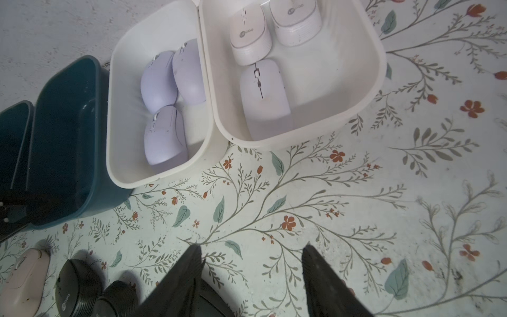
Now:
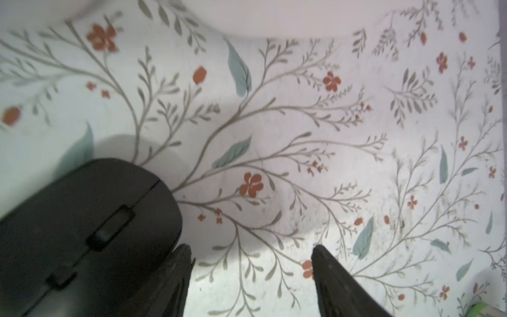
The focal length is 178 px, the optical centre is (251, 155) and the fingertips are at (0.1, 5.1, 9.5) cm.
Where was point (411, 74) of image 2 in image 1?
[424, 131]
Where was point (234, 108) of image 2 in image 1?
[276, 181]
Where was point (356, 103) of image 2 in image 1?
[363, 165]
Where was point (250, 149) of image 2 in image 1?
[286, 202]
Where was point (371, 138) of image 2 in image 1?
[385, 189]
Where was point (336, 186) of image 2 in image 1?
[354, 228]
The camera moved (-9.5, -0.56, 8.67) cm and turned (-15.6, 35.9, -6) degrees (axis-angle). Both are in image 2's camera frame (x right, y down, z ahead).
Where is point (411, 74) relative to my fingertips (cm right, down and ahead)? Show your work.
Match in image 1: (424, 131)
Lens distortion: small
With the camera's turn undone = (424, 131) rotated by (15.6, -35.9, 6) degrees = (284, 101)
Shift in x = 284 - 411 = -127 px
Pixels from centre = 284 - 251 = 33 px
Depth = (focal length * move right - pixels from centre * move ahead) / shift = (178 * (-9.5) - 33 * 8.67) / (-127) = (-1691 - 286.11) / (-127) = -1977.11 / (-127) = 15.6 cm
Right of the camera ~ 14.1 cm
Down from the camera ~ -6.6 cm
From the fingertips = (right, down, depth) - fingertips = (14.1, -6.6, 15.6) - (0.1, 5.1, 9.5) = (14.0, -11.7, 6.1) cm
If I closed now, would that point be between the fingertips? no
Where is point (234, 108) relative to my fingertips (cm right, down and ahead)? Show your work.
Match in image 1: (276, 181)
Lens distortion: small
With the camera's turn undone = (276, 181) rotated by (15.6, -35.9, 6) degrees = (156, 127)
Shift in x = 156 - 234 = -78 px
Pixels from centre = 156 - 251 = -95 px
Depth = (focal length * move right - pixels from centre * move ahead) / shift = (178 * (-9.5) - (-95) * 8.67) / (-78) = (-1691 - (-823.65)) / (-78) = -867.35 / (-78) = 11.1 cm
Right of the camera = (x - centre x) * depth / focal length = (234 - 251) * 11.1 / 178 = -1.1 cm
Down from the camera = (y - centre y) * depth / focal length = (108 - 155) * 11.1 / 178 = -2.9 cm
From the fingertips = (right, down, depth) - fingertips = (-1.1, -2.9, 11.1) - (0.1, 5.1, 9.5) = (-1.2, -8.0, 1.6) cm
If I closed now, would that point be between the fingertips? no
